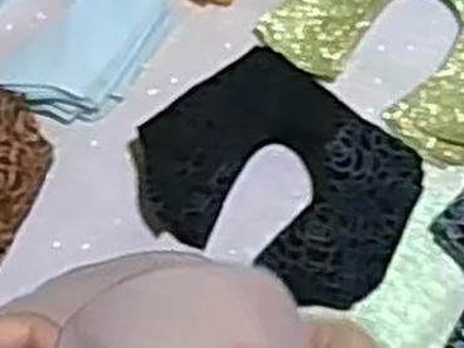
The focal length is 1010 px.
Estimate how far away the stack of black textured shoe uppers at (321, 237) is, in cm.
60.3
